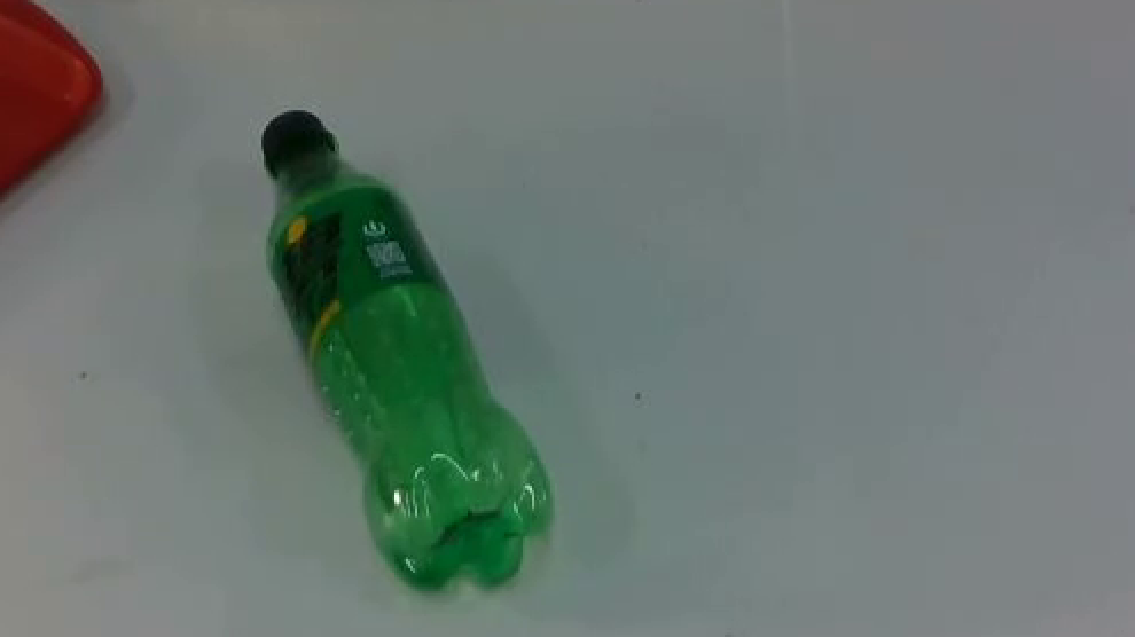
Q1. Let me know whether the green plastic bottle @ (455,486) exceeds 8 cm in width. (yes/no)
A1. No

